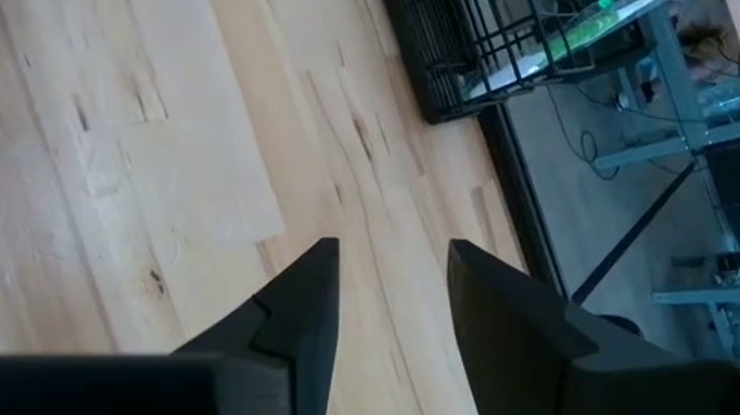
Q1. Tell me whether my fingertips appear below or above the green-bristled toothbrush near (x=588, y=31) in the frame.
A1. below

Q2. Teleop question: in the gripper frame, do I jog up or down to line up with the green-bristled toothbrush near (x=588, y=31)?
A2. up

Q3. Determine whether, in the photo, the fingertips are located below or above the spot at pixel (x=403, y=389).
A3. above

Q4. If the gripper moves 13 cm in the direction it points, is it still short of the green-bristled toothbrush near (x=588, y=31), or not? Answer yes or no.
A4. yes

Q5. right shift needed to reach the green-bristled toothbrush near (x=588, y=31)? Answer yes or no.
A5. yes

